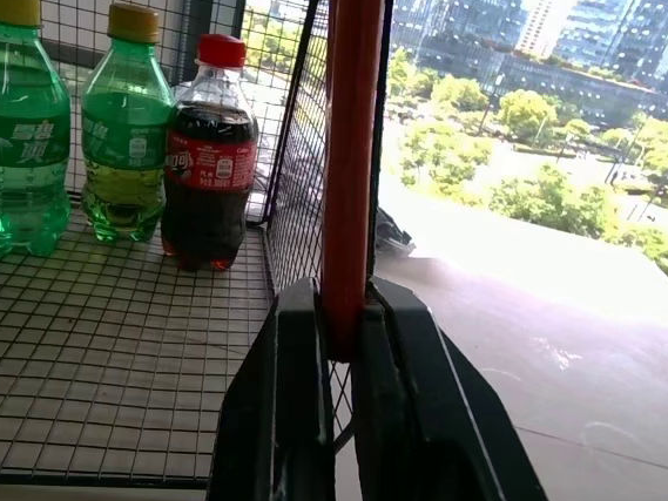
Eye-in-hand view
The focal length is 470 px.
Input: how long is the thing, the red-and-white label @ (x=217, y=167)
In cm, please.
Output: 6.0 centimetres
